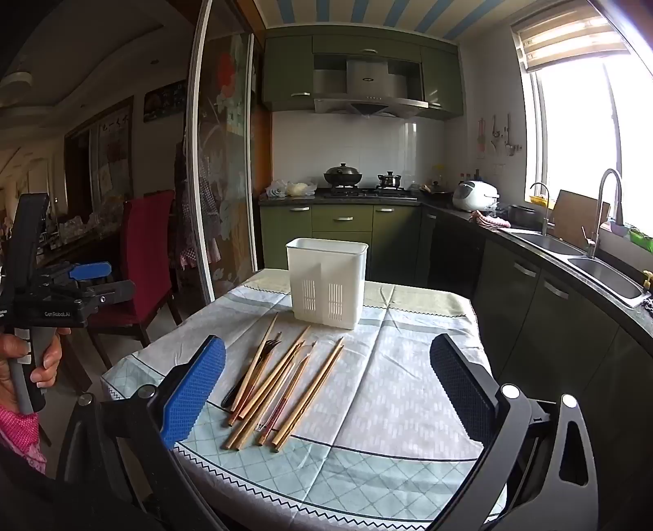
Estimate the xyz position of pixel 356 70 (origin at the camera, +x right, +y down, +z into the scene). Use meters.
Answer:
(0.268, -1.682, 1.624)

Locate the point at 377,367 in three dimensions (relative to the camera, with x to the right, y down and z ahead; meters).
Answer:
(0.085, 0.155, 0.375)

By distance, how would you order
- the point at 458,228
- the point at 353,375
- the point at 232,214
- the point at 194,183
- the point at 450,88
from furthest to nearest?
the point at 450,88
the point at 232,214
the point at 458,228
the point at 194,183
the point at 353,375

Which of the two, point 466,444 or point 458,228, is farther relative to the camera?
point 458,228

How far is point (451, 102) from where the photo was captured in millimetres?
1626

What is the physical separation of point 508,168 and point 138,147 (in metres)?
3.631

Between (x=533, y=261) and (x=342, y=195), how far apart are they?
152.8cm

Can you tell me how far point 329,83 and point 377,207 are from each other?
132.3 centimetres

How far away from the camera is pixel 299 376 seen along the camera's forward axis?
0.359 metres

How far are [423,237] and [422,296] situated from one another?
4.596ft

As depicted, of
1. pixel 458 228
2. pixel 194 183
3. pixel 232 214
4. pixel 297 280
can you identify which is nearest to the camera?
pixel 297 280

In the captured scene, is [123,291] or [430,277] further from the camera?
[430,277]

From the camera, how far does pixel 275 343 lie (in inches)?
17.05

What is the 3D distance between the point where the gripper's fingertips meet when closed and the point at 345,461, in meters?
0.208

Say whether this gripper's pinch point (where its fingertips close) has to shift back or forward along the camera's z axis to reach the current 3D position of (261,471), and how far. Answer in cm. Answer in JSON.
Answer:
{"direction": "forward", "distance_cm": 8.0}

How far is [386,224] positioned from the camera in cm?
189.8

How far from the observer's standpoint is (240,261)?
153.0cm

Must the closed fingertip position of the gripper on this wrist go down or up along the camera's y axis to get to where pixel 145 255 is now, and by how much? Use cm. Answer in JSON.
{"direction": "up", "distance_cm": 10.6}

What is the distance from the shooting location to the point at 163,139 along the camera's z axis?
2075 millimetres

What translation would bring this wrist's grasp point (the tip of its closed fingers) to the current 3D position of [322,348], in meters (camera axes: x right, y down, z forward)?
(-0.005, 0.102, 0.298)

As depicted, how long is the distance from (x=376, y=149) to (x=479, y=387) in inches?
96.46

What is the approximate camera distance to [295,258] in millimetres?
455

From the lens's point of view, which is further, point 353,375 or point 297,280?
point 297,280

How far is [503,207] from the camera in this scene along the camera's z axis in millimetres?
1354

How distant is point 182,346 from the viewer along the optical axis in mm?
413

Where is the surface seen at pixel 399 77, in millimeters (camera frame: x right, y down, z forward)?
(738, -1892, 1863)

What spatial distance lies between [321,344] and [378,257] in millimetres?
1656
